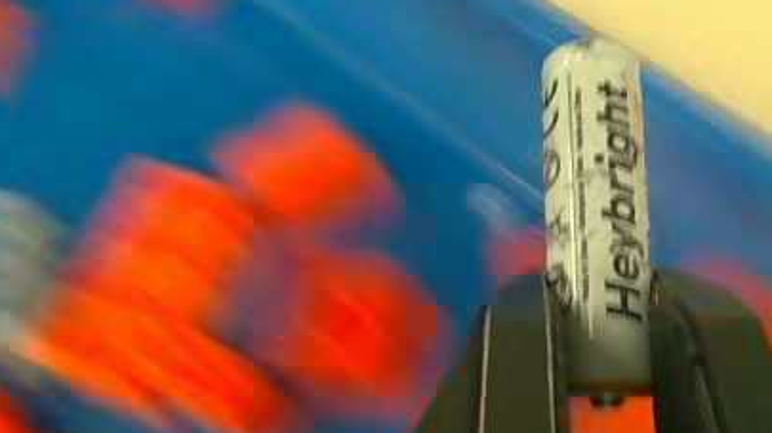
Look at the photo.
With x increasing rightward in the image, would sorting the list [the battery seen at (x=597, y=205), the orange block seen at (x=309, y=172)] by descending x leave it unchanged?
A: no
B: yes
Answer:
B: yes
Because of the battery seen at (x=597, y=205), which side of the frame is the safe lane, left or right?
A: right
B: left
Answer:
B: left
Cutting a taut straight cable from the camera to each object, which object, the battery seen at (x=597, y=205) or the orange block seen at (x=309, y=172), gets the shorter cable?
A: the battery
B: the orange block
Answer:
A: the battery
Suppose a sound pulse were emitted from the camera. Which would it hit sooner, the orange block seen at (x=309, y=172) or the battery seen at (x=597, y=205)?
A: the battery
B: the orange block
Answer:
A: the battery
